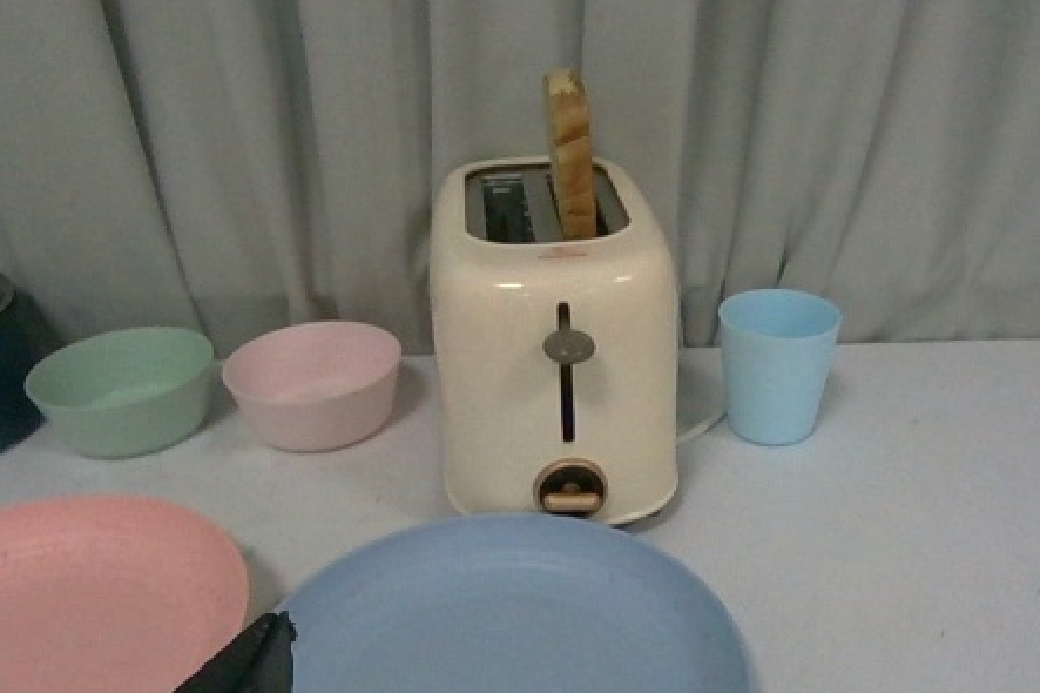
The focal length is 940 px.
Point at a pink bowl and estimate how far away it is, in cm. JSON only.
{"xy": [343, 367], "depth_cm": 68.3}
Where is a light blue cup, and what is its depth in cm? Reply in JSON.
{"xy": [766, 391], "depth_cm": 59.0}
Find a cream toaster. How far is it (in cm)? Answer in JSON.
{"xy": [557, 337], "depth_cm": 44.5}
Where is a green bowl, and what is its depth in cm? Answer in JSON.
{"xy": [116, 409], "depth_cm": 58.5}
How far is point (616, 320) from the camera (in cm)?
46.3
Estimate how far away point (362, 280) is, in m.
0.668
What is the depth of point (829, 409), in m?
0.656
